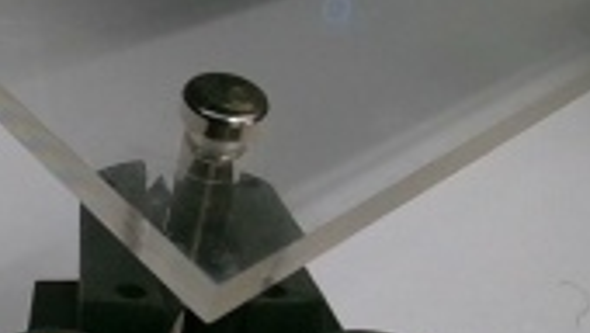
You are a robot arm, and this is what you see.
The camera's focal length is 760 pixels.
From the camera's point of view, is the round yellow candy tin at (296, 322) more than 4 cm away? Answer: round yellow candy tin not visible
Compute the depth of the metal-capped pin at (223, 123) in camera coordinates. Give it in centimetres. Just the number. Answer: 8.9
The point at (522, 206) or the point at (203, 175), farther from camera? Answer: point at (522, 206)
